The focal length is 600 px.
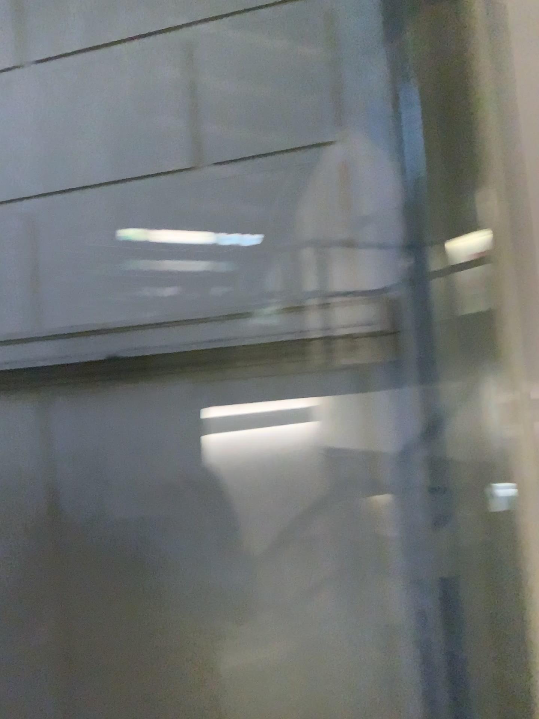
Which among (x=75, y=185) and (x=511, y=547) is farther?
(x=75, y=185)

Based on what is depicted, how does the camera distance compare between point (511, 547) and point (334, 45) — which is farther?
point (334, 45)

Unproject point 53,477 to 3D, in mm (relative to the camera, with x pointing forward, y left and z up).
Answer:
(1684, 605, -354)

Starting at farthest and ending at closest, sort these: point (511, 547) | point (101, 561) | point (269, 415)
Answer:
point (101, 561), point (269, 415), point (511, 547)

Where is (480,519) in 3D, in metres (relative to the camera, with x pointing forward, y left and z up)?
(1.30, -0.46, -0.36)

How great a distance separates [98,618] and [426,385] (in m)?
1.09

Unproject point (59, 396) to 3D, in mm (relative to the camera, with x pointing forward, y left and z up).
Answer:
(1676, 586, -124)

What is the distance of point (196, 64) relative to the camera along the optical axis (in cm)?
165

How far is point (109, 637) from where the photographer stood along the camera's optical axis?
1635 millimetres

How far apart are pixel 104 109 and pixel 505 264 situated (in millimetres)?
1360

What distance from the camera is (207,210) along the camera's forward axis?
1623mm

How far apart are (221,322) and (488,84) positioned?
974 millimetres

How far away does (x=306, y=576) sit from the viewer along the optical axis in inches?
59.8

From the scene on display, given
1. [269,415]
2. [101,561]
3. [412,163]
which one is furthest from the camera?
[101,561]

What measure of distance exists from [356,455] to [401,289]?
0.43m

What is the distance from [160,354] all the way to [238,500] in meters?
0.44

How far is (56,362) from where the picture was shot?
1.60 m

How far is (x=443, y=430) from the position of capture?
4.41 ft

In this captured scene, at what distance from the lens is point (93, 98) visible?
1713 mm

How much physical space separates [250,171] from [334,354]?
1.77ft

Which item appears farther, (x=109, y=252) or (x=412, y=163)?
(x=109, y=252)

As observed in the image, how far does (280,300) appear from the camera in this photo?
1565 millimetres

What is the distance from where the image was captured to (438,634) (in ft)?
4.61
